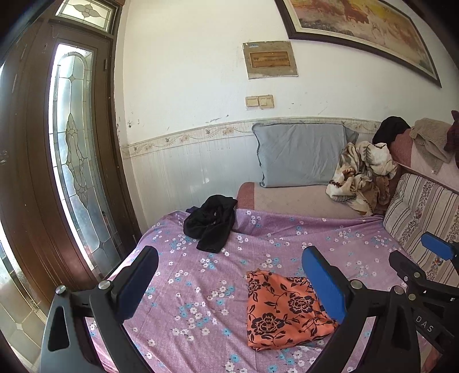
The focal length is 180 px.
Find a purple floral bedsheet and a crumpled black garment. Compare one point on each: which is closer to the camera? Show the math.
Purple floral bedsheet: at (201, 275), depth: about 63.0 cm
Crumpled black garment: at (211, 226), depth: about 84.9 cm
Comparison: 63.0 < 84.9
Closer to the camera: purple floral bedsheet
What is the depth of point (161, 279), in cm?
61.0
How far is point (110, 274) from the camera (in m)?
0.920
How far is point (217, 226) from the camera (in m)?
0.856
